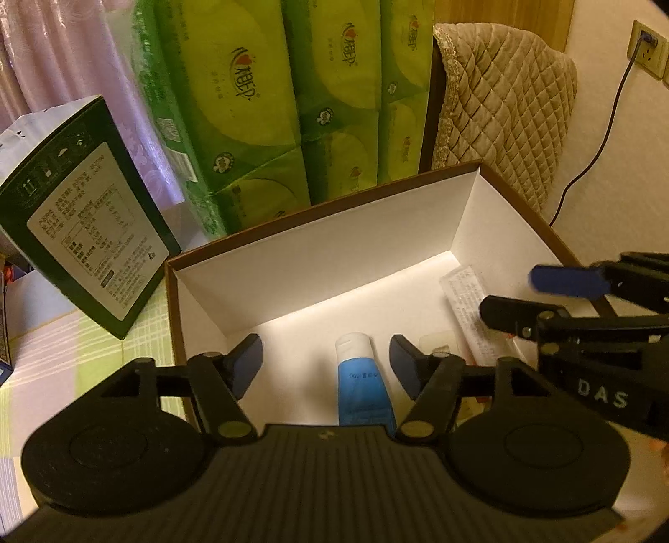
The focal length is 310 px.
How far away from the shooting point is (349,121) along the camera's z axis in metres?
0.23

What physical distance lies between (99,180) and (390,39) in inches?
10.25

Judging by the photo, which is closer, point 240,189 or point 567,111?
point 240,189

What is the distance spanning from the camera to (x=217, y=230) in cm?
22.5

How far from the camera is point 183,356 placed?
149 millimetres

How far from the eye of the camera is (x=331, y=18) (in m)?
0.15

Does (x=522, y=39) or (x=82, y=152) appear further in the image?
(x=522, y=39)

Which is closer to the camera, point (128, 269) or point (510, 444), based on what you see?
point (510, 444)

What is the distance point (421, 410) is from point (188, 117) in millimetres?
176

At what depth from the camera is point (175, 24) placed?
10.5cm

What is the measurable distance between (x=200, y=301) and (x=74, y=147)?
0.16 meters

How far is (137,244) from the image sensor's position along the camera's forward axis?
261 mm

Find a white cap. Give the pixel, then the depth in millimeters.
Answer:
(355, 347), 240 millimeters

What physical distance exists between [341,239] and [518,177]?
503 millimetres

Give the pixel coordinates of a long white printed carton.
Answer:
(468, 305)

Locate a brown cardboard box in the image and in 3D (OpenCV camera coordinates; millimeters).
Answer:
[318,255], at (-8, -8, 226)

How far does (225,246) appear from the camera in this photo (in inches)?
7.19

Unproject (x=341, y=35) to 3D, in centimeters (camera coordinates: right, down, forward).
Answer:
(0.9, -15.7, 16.9)

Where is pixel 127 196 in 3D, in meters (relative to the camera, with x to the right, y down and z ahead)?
(-0.180, -0.063, 0.231)

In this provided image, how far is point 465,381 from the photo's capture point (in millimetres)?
84

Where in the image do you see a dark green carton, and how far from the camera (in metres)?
[80, 226], 0.189 metres
